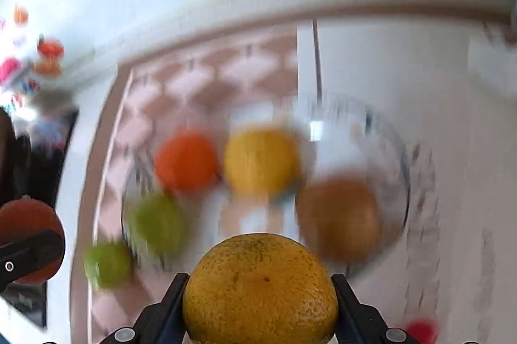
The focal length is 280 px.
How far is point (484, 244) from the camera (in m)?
0.18
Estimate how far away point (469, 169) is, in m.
0.20
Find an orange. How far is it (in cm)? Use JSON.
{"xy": [186, 163], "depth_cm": 23.3}
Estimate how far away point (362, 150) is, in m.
0.22
